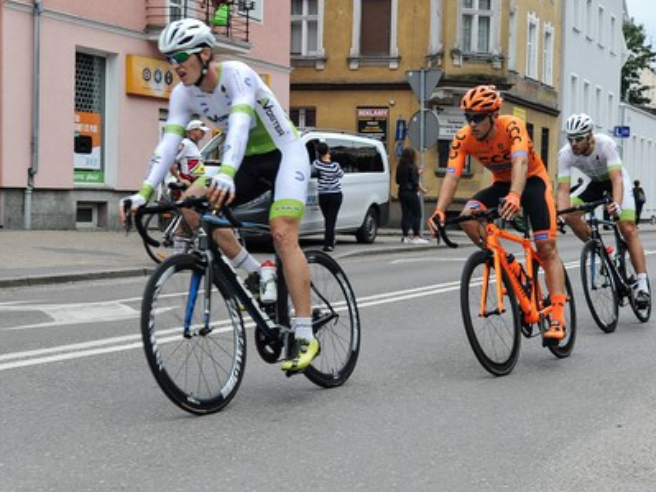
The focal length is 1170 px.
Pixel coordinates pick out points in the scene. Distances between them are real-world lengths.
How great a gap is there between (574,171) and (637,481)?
565 centimetres

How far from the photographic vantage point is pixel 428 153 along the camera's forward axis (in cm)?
3694

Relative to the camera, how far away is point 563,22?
153ft

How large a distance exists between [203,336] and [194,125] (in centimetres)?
1088

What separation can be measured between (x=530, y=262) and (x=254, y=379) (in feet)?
7.08

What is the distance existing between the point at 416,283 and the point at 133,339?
20.1ft

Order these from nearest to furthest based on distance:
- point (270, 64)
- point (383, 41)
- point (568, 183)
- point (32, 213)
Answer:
point (568, 183) < point (32, 213) < point (270, 64) < point (383, 41)

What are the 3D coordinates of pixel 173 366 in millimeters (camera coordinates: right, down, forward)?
(-768, 601, 5950)

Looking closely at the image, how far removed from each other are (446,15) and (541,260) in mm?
30845

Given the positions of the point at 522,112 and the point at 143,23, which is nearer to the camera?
the point at 143,23

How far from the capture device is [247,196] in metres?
6.57

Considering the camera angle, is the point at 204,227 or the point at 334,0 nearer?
the point at 204,227

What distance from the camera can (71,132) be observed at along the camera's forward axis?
2347cm

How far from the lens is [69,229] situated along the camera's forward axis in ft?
75.7

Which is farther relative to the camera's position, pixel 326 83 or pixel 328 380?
pixel 326 83

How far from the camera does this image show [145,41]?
25.6 meters

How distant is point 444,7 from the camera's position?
38.1m

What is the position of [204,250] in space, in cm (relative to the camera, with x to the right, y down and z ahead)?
(-63, 3, 613)

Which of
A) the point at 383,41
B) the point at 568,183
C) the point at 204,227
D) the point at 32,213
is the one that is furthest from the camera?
the point at 383,41

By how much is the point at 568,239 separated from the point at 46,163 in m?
13.1

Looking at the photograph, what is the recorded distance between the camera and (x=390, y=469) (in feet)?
16.7

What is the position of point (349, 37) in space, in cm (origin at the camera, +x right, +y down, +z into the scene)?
(74, -711, 3986)

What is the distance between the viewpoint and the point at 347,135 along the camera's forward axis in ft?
77.3
